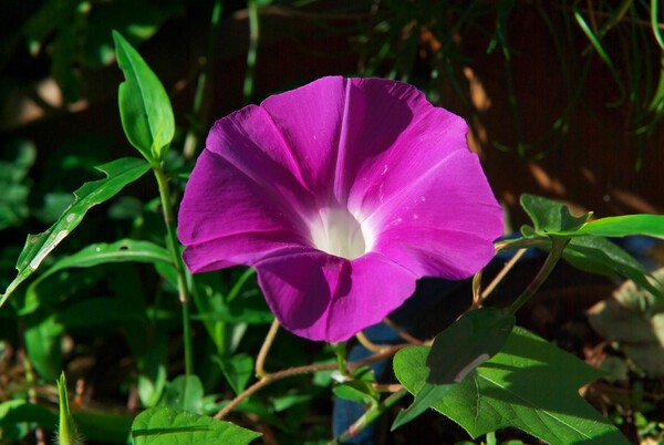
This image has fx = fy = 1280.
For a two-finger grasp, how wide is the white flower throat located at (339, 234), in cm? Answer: It measures about 1.4 cm.
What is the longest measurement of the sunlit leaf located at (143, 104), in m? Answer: That's around 0.033 m.
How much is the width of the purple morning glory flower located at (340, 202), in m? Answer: Roughly 0.067 m.
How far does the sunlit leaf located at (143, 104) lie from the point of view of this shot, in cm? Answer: Its depth is about 31.7 cm.
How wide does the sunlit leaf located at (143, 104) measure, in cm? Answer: Probably around 1.2 cm.
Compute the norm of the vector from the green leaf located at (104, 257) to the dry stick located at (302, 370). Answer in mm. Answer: Just about 72 mm.
